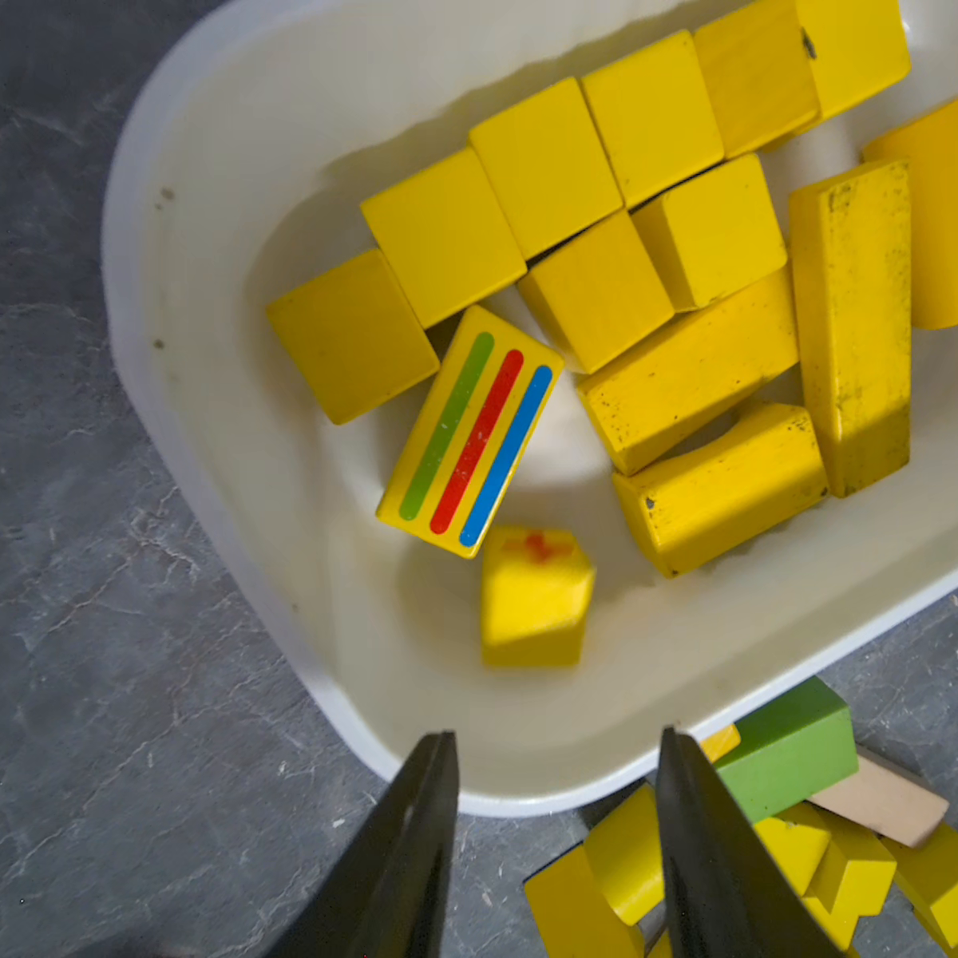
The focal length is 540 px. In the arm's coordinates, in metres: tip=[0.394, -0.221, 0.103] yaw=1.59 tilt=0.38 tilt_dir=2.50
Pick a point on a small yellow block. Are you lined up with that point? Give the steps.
Small yellow block: at (535, 601)
Going straight down, the gripper lands at: (505, 623)
Gap right in the image ≈ 0.008 m
Gap up in the image ≈ 0.006 m
Image right, in the arm's axes = (cos(yaw), sin(yaw)) = (cos(1.59), sin(1.59)) = (-0.019, 1.000)
Image up, in the arm's axes = (-sin(yaw), cos(yaw)) = (-1.000, -0.019)
Move = gap right × image right + gap up × image up = 0.008 × (-0.019, 1.000) + 0.006 × (-1.000, -0.019) = (-0.006, 0.008) m
Goal = tip + move = (0.394, -0.221) + (-0.006, 0.008) = (0.388, -0.213) m
Distance to move = √((-0.006)² + 0.008²) = 0.010 m
Lined up (within 0.02 m)? 0.010 < 0.02, so yes
